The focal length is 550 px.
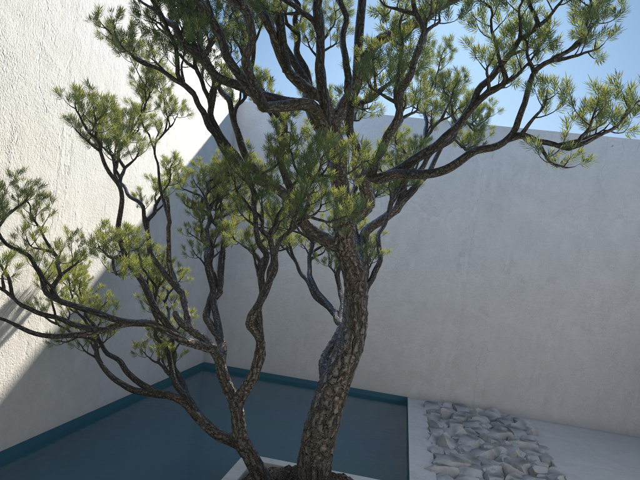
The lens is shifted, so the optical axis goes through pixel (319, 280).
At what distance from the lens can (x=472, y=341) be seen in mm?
5408

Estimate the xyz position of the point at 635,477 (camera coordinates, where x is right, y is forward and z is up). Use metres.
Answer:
(2.25, 3.94, -1.41)

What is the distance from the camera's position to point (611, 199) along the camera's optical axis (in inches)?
205

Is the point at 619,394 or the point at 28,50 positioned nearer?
the point at 28,50

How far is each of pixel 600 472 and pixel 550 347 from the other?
1.55 meters

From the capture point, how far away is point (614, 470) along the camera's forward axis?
403 centimetres

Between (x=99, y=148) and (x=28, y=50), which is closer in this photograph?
(x=99, y=148)

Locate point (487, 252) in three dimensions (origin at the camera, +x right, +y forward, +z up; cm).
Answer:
(163, 538, 27)

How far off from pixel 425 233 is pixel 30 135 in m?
3.67

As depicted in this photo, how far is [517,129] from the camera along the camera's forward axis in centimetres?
169

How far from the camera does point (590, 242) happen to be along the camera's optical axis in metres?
5.23

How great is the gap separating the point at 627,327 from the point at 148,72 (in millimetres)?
4712

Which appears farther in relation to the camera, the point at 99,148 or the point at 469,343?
the point at 469,343

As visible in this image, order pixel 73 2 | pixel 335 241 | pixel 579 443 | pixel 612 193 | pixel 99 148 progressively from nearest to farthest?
pixel 99 148
pixel 335 241
pixel 73 2
pixel 579 443
pixel 612 193

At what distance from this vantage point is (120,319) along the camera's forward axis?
2362 millimetres

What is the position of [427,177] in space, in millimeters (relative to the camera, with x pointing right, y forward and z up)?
(375, 1922, 356)

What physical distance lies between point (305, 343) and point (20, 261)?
3230 millimetres

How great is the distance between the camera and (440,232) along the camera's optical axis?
5.44 metres

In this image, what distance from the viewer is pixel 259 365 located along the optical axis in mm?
2633

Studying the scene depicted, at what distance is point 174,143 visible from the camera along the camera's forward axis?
173 inches

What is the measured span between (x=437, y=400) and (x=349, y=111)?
391 centimetres

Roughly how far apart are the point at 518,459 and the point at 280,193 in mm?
2632

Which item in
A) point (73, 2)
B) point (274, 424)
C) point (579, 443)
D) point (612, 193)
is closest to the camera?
point (73, 2)
